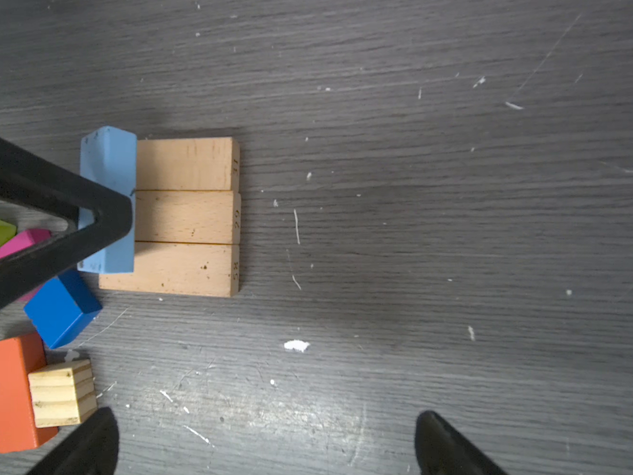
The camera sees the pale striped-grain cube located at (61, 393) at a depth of 15.9 cm.
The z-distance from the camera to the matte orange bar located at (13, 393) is 15.8 cm.
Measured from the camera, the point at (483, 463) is 7.5 cm away.
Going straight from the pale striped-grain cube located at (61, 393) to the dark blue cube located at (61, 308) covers 4.5 cm.
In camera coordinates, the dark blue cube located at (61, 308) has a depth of 15.7 cm.
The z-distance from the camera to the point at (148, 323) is 17.1 cm.
